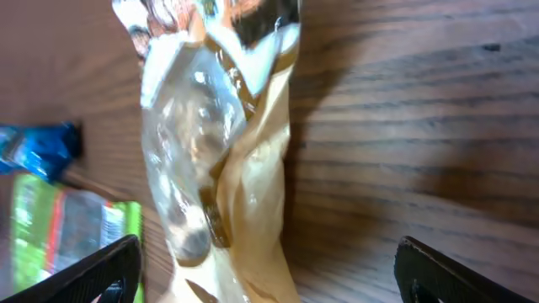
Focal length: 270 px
Suppose the left side of the image were blacked out. Would the blue cookie packet at (40, 150) be hidden? yes
Is the blue cookie packet at (40, 150) closer to the right or left edge of the photo? left
